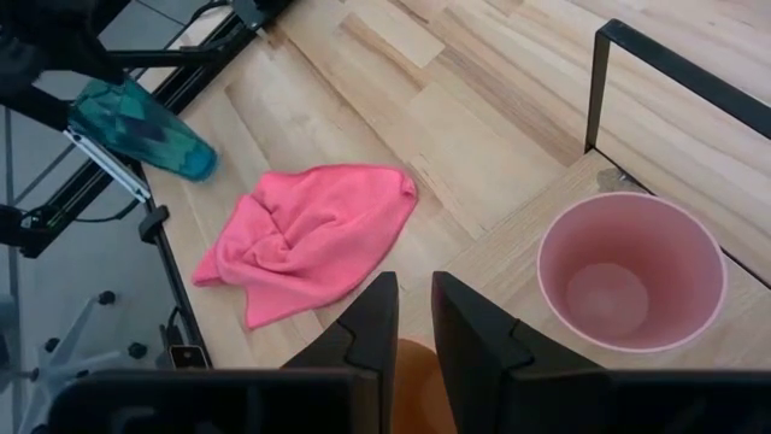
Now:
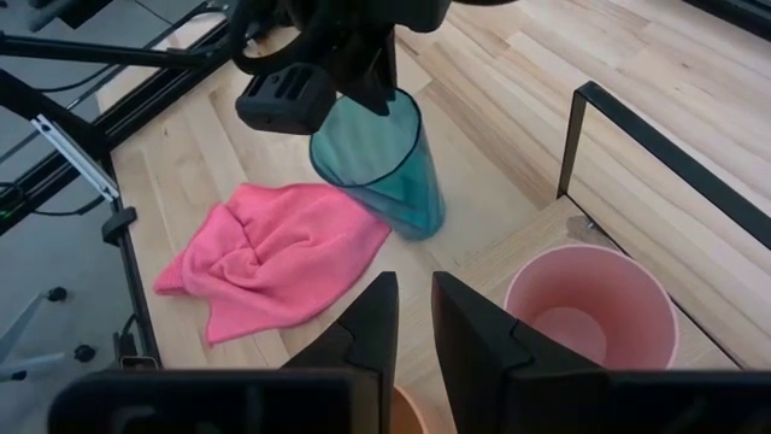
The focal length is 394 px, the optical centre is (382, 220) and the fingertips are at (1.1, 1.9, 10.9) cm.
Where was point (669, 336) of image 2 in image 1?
[716, 280]
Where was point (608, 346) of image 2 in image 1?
[651, 300]
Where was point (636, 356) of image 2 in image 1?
[683, 305]
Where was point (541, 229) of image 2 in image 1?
[570, 187]
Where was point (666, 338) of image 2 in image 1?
[713, 281]
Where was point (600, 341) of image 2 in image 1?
[642, 295]
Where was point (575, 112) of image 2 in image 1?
[598, 56]
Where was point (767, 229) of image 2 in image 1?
out of view
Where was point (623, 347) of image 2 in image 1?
[667, 299]
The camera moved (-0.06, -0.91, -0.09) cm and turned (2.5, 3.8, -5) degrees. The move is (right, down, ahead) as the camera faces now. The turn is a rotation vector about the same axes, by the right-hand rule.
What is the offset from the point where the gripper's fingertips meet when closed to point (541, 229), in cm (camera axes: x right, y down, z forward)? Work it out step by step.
In image 1: (570, 187)
Lens distortion: small
Without the rotation = (570, 187) rotated by (-2.5, -3.8, 5) degrees = (540, 220)
Disparity in y = 220 − 229 = -9 px, too small to triangulate
Depth ≈ 33.6 cm
Right of the camera = (x − centre x) × depth / focal length = (541 − 382) × 33.6 / 394 = 13.6 cm
Down from the camera = (y − centre y) × depth / focal length = (229 − 220) × 33.6 / 394 = 0.8 cm
Offset = (right, down, depth) − fingertips = (13.6, 0.8, 33.6) − (1.1, 1.9, 10.9) = (12.5, -1.1, 22.7) cm
Between the fingers? no
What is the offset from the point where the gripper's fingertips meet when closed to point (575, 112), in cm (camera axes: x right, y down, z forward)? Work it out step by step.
In image 1: (598, 56)
Lens distortion: small, but there's too little parallax to triangulate reliably
Depth ≈ 24.0 cm
Right of the camera = (x − centre x) × depth / focal length = (575 − 382) × 24.0 / 394 = 11.8 cm
Down from the camera = (y − centre y) × depth / focal length = (112 − 220) × 24.0 / 394 = -6.6 cm
Offset = (right, down, depth) − fingertips = (11.8, -6.6, 24.0) − (1.1, 1.9, 10.9) = (10.7, -8.5, 13.1) cm
Between the fingers? no
